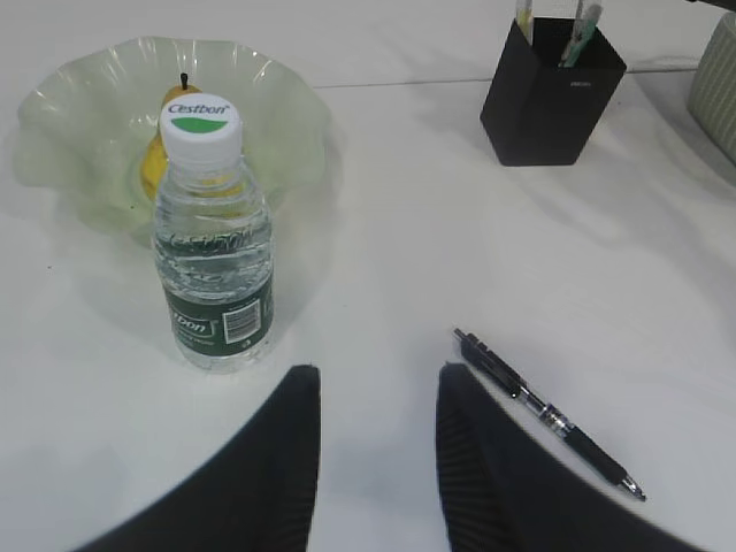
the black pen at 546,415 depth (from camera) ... 35.4 centimetres.
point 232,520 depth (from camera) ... 6.7 centimetres.
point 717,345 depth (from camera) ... 41.3 centimetres.
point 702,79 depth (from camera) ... 58.0 centimetres.
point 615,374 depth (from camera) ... 38.7 centimetres.
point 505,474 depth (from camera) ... 7.8 centimetres.
